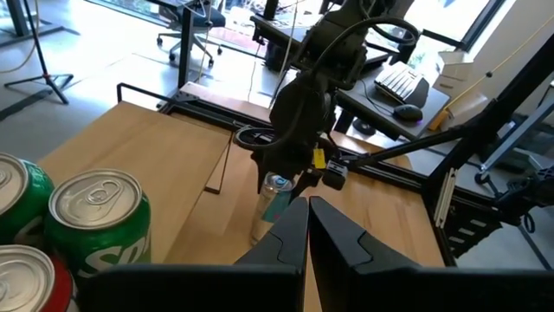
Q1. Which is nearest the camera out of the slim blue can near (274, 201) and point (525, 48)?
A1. The nearer one is the slim blue can near (274, 201).

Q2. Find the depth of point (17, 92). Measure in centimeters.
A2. It's 183.9 centimeters away.

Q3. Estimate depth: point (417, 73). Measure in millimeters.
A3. Somewhere near 1350 millimeters.

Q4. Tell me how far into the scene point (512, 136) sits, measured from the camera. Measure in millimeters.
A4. It's 2564 millimeters away.

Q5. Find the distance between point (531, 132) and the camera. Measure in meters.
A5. It's roughly 2.552 meters from the lens.

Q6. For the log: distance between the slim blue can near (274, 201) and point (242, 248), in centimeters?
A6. It's about 13.6 centimeters.

